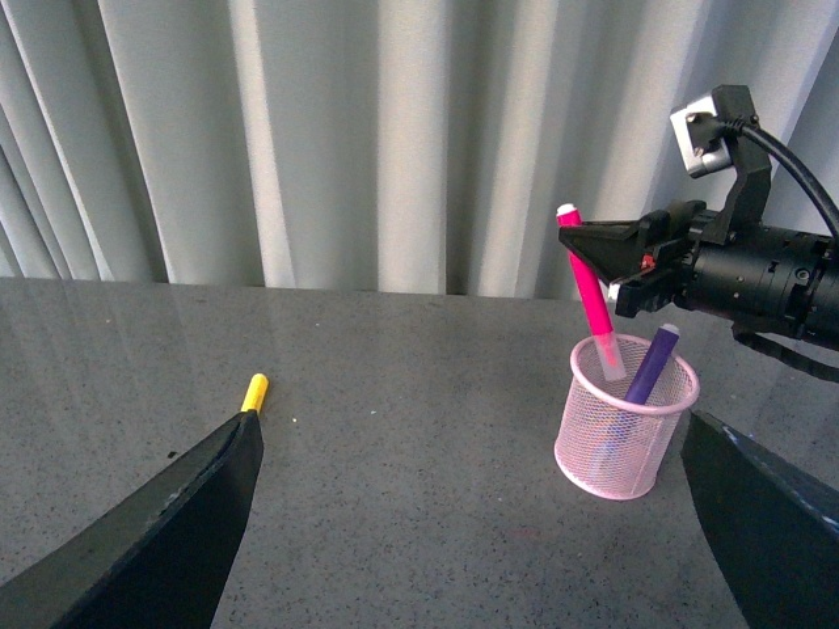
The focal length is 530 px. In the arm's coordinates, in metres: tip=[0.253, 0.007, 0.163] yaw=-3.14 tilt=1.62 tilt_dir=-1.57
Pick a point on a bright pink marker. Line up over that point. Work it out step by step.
Bright pink marker: pixel (566, 215)
Where the gripper would land: below the image
Offset right in the image: about 0.087 m
Offset up in the image: about 0.250 m
Image right, in the arm's axes = (cos(yaw), sin(yaw)) = (cos(-3.14), sin(-3.14)) = (-1.000, -0.002)
Image up, in the arm's axes = (-sin(yaw), cos(yaw)) = (0.002, -1.000)
Move = offset right * image right + offset up * image up = 0.087 * (-1.000, -0.002) + 0.250 * (0.002, -1.000) = (-0.086, -0.250) m
Goal = tip + move = (0.253, 0.007) + (-0.086, -0.250) = (0.167, -0.243) m
Length of the move = sqrt((-0.086)^2 + (-0.250)^2) = 0.264 m
Lined up to begin with (within 0.02 m)? 0.264 >= 0.02, so no
